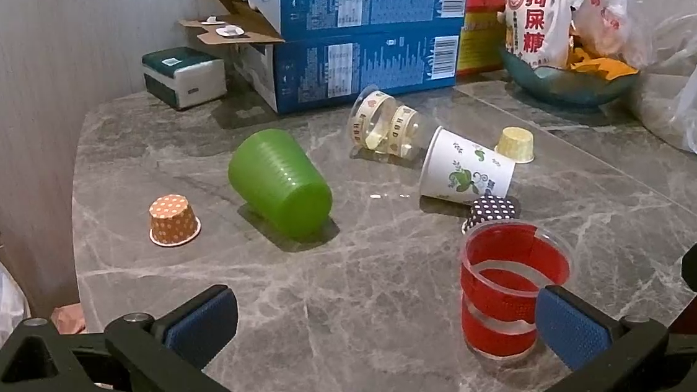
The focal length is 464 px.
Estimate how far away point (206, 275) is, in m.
0.349
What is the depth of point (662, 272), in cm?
36.7
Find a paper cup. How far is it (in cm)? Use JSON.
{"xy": [466, 169], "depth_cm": 41.6}
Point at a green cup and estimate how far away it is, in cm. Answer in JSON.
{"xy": [280, 183], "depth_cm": 37.5}
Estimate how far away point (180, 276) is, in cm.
34.4
